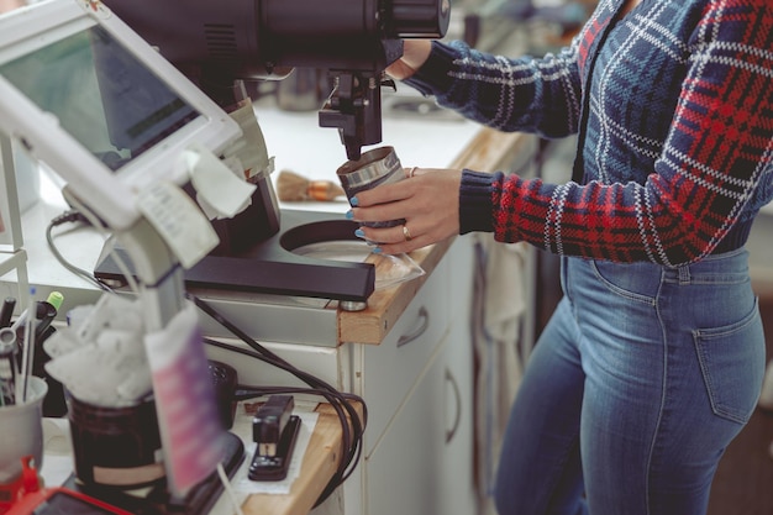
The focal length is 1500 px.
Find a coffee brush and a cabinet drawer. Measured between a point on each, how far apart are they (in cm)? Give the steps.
Coffee brush: at (305, 188), depth ≈ 205.9 cm
Cabinet drawer: at (404, 353), depth ≈ 197.6 cm
Gap in the image plane ≈ 26.0 cm
Depth gap = 205.9 - 197.6 = 8.3 cm
Straight-line distance = √(gap in the image plane² + depth gap²) = √(26.0² + 8.3²) = 27.3 cm
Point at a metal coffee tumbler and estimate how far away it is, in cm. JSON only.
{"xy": [372, 175], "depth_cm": 168.3}
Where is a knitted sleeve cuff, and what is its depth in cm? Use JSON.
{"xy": [476, 201], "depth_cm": 167.5}
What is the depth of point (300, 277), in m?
1.724
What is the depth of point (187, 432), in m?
1.392
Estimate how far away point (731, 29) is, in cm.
153.9
